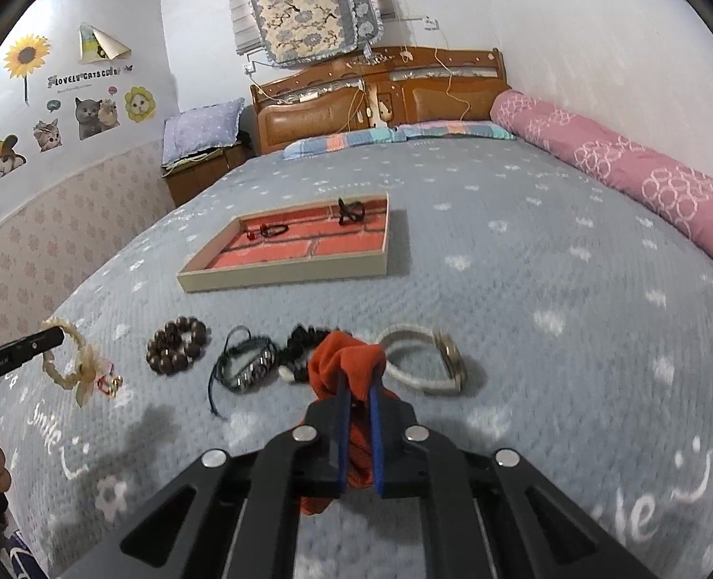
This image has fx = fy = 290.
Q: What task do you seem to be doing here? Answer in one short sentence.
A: I seem to be picking up small accessories from the bed and putting them in the shallow box.
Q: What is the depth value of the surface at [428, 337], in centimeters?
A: 24.7 cm.
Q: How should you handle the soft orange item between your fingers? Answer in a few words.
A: Grip it gently without snagging it.
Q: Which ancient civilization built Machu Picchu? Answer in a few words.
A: The Inca.
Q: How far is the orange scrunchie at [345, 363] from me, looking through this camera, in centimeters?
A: 10.9 cm.
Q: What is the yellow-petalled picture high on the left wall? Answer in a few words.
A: A sunflower sticker.
